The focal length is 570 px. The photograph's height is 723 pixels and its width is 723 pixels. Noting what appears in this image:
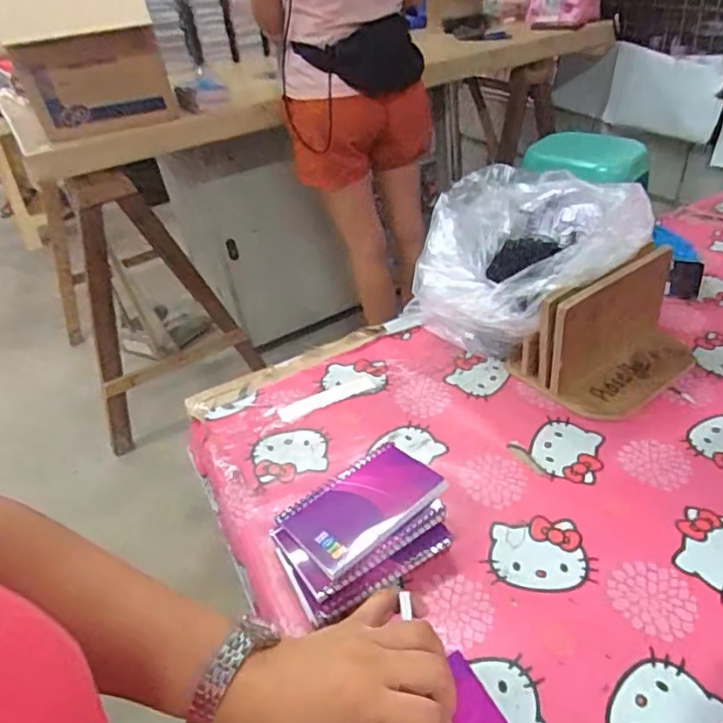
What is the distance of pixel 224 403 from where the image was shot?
71.4 cm

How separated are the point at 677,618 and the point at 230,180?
166.7cm

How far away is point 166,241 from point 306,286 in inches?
19.77

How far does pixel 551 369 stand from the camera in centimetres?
61.9

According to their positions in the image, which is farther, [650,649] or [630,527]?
[630,527]

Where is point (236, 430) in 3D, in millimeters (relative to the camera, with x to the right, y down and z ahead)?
(-140, 80, 671)

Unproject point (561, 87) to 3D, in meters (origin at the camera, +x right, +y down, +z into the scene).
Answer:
(0.712, -0.968, 1.999)

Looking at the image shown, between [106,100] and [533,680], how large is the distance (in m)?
1.425

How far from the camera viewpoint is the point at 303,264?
1876 mm

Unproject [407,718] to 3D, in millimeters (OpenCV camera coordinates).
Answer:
(25, 191, 302)

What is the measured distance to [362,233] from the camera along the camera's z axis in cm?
171.9

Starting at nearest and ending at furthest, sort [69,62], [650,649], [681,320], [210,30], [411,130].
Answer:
[650,649] < [681,320] < [69,62] < [411,130] < [210,30]

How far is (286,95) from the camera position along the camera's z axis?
1.346 meters

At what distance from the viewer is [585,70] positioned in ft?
6.200

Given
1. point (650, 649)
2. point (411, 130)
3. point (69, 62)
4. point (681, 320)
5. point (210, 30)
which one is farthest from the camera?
point (210, 30)

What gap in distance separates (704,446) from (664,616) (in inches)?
7.99

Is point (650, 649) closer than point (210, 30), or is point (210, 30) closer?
point (650, 649)

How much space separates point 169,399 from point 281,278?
1.719ft

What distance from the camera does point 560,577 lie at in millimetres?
465

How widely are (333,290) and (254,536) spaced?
1.401 meters

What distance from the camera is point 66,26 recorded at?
3.999ft

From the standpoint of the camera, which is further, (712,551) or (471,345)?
(471,345)

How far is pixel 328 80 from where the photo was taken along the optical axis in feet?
4.171
